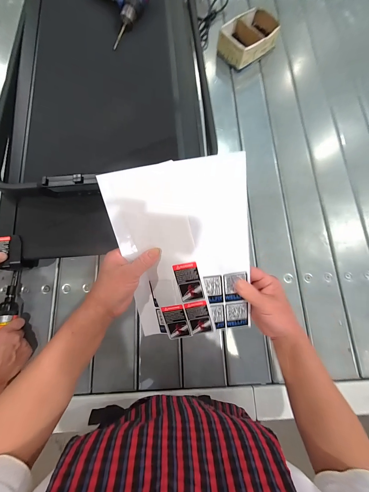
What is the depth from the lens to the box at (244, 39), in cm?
71.7
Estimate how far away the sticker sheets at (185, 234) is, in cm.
30.2
